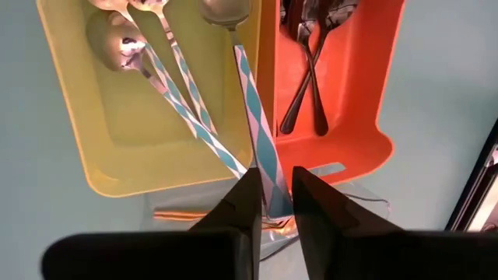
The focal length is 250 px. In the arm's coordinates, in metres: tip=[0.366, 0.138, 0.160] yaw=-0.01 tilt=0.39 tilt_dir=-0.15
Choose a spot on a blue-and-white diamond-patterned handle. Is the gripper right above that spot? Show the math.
Blue-and-white diamond-patterned handle: at (277, 197)
Spot straight below the gripper: (271, 182)
Gap right in the image ≈ -0.003 m
Gap up in the image ≈ 0.001 m
Image right, in the arm's axes = (cos(yaw), sin(yaw)) = (cos(-0.01), sin(-0.01)) = (1.000, -0.010)
Image up, in the arm's axes = (-sin(yaw), cos(yaw)) = (0.010, 1.000)
Move = gap right * image right + gap up * image up = -0.003 * (1.000, -0.010) + 0.001 * (0.010, 1.000) = (-0.003, 0.001) m
Target = tip + move = (0.366, 0.138) + (-0.003, 0.001) = (0.363, 0.139) m
Distance to move = sqrt((-0.003)^2 + 0.001^2) = 0.003 m
Lined up (within 0.02 m)? 0.003 < 0.02, so yes
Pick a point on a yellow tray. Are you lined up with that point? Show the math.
Yellow tray: at (144, 155)
Spot straight below the gripper: (271, 182)
Gap right in the image ≈ -0.055 m
Gap up in the image ≈ -0.047 m, ignoring height (the point only appears above the landing spot because of the viewpoint)
Image right, in the arm's axes = (cos(yaw), sin(yaw)) = (cos(-0.01), sin(-0.01)) = (1.000, -0.010)
Image up, in the arm's axes = (-sin(yaw), cos(yaw)) = (0.010, 1.000)
Move = gap right * image right + gap up * image up = -0.055 * (1.000, -0.010) + (-0.047) * (0.010, 1.000) = (-0.055, -0.046) m
Target = tip + move = (0.366, 0.138) + (-0.055, -0.046) = (0.311, 0.092) m
Distance to move = sqrt((-0.055)^2 + (-0.046)^2) = 0.072 m
Lined up (within 0.02 m)? 0.072 >= 0.02, so no
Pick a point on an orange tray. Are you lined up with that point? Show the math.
Orange tray: at (353, 65)
Spot straight below the gripper: (271, 182)
Gap right in the image ≈ 0.178 m
Gap up in the image ≈ 0.024 m
Image right, in the arm's axes = (cos(yaw), sin(yaw)) = (cos(-0.01), sin(-0.01)) = (1.000, -0.010)
Image up, in the arm's axes = (-sin(yaw), cos(yaw)) = (0.010, 1.000)
Move = gap right * image right + gap up * image up = 0.178 * (1.000, -0.010) + 0.024 * (0.010, 1.000) = (0.178, 0.022) m
Target = tip + move = (0.366, 0.138) + (0.178, 0.022) = (0.544, 0.160) m
Distance to move = sqrt(0.178^2 + 0.022^2) = 0.179 m
Lined up (within 0.02 m)? 0.179 >= 0.02, so no
